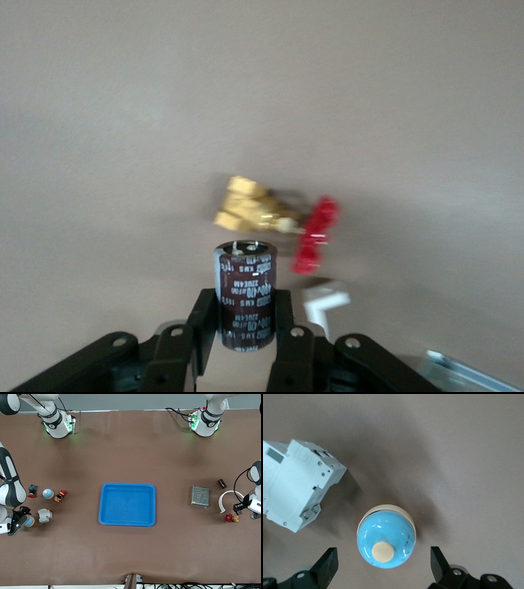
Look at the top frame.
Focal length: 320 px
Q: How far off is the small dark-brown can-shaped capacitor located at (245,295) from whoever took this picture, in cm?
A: 14.4 cm
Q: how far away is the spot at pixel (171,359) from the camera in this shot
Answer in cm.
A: 9.6 cm
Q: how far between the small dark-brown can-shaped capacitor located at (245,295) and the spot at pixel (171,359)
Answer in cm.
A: 5.2 cm
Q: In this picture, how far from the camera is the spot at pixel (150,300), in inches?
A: 9.0 in
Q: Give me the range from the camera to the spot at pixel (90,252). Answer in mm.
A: 226 mm
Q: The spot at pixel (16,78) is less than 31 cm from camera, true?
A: Yes
